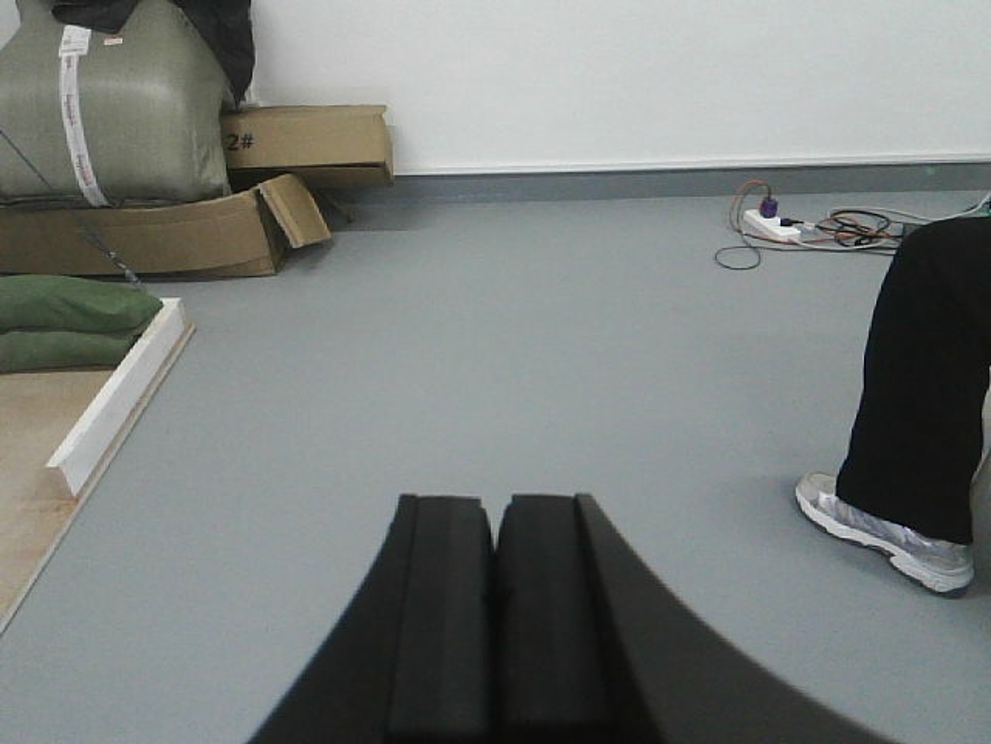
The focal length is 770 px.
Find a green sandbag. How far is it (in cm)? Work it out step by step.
Location: (36, 301)
Edges: (80, 331), (81, 280)
Size in the image = √((81 − 80)² + (331 − 280)²) = 51 px
Real size ≈ 12.5 cm
Distance from the camera = focal length × real size ÷ size in the image = 770 × 12.5 ÷ 51 = 188.7 cm
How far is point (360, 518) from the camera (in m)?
1.405
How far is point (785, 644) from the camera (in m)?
1.159
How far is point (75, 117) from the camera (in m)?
2.021
